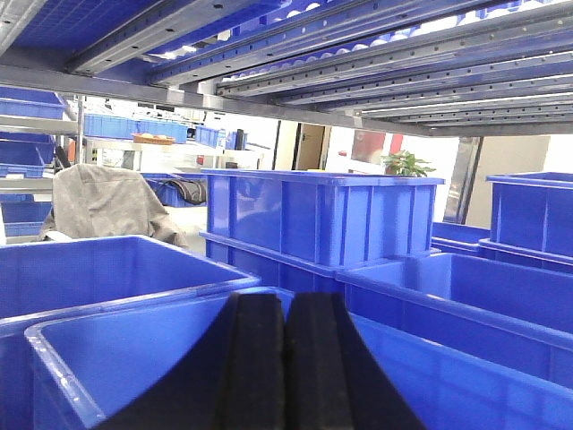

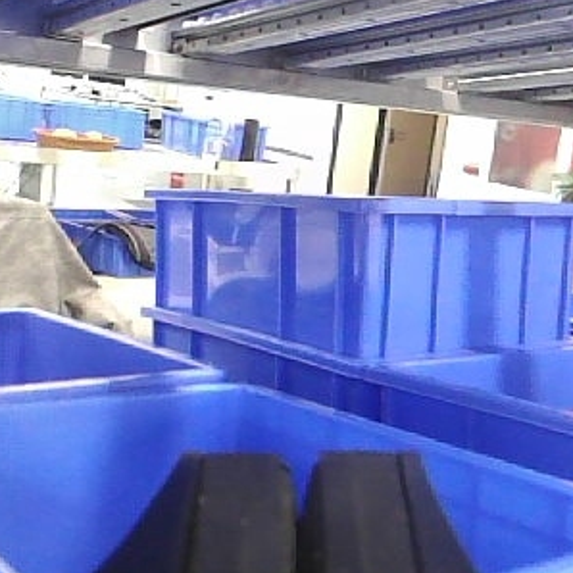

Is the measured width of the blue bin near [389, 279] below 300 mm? yes
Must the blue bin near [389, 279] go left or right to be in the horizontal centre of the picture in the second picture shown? left
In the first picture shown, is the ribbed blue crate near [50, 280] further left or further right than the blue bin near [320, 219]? left
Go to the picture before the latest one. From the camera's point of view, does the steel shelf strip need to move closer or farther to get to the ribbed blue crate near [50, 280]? farther
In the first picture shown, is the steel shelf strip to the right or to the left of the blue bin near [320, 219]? right
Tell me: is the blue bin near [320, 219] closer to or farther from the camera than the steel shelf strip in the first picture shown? farther
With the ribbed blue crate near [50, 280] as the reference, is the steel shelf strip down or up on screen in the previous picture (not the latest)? up
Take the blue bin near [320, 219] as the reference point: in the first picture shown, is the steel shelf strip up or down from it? up
